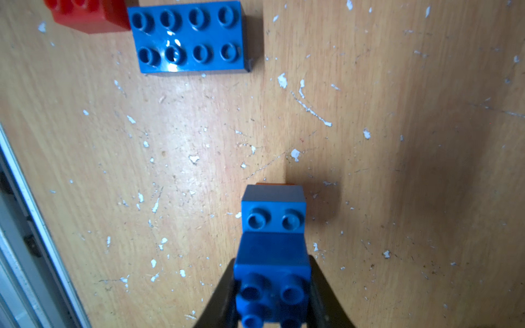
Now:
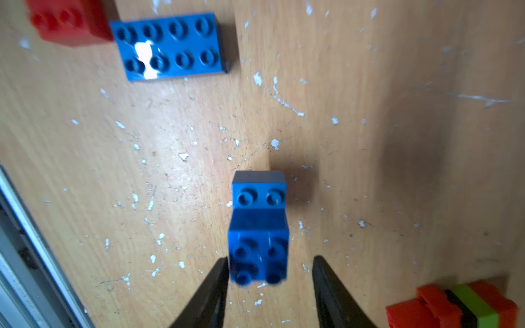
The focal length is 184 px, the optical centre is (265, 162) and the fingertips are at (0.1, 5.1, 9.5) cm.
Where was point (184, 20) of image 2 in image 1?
[207, 8]
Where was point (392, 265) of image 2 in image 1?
[418, 305]
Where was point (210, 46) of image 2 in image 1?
[232, 39]
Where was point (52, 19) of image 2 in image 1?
[66, 1]
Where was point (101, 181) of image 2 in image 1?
[107, 177]
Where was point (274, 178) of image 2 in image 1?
[292, 197]
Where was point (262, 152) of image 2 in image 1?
[279, 162]
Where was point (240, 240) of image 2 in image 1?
[249, 275]
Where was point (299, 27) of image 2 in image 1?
[335, 25]
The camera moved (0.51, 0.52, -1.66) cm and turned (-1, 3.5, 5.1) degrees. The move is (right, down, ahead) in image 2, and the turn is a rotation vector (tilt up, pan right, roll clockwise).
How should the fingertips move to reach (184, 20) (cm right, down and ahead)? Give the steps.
Same point in image 1: (207, 8)
Lens distortion: small
Without the rotation = (207, 8) rotated by (1, -3.5, -5.1) degrees = (179, 5)
Shift in y = 5 - 20 = -15 px
Pixels from centre = 5 - 162 = -157 px
Depth = (focal length * move down - pixels from centre * move ahead) / shift = (184 * 0.52 - (-157) * (-1.66)) / (-15) = (95.68 - 260.62) / (-15) = -164.94 / (-15) = 11.0 cm
Right of the camera: about -4.9 cm
Down from the camera: about -7.9 cm
Offset = (right, down, depth) - fingertips = (-4.9, -7.9, 11.0) - (0.1, 5.1, 9.5) = (-5.0, -13.0, 1.5) cm
Between the fingers? no
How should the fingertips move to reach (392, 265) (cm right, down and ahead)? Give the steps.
Same point in image 1: (418, 305)
Lens distortion: small
Without the rotation = (418, 305) rotated by (1, -3.5, -5.1) degrees = (409, 280)
Shift in x = 409 - 392 = 17 px
Pixels from centre = 409 - 265 = 144 px
Depth = (focal length * move right - pixels from centre * move ahead) / shift = (184 * 0.51 - 144 * (-1.66)) / 17 = (93.84 - (-239.04)) / 17 = 332.88 / 17 = 19.6 cm
Right of the camera: about 13.5 cm
Down from the camera: about 10.2 cm
Offset = (right, down, depth) - fingertips = (13.5, 10.2, 19.6) - (0.1, 5.1, 9.5) = (13.4, 5.1, 10.1) cm
Between the fingers? no
